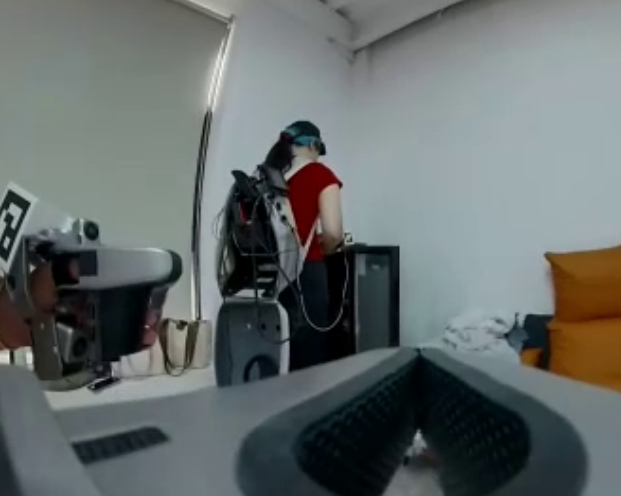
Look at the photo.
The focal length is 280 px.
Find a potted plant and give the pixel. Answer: Can't see any potted plant
